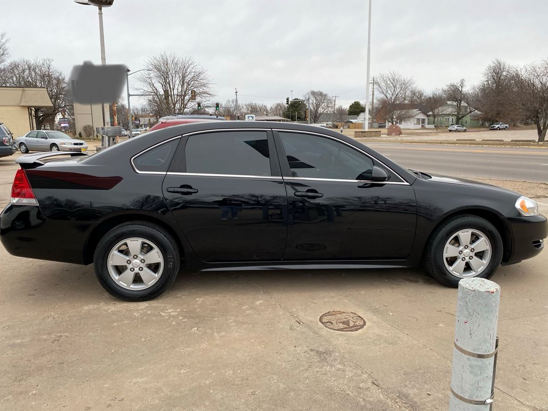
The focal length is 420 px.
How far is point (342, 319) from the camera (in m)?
3.443
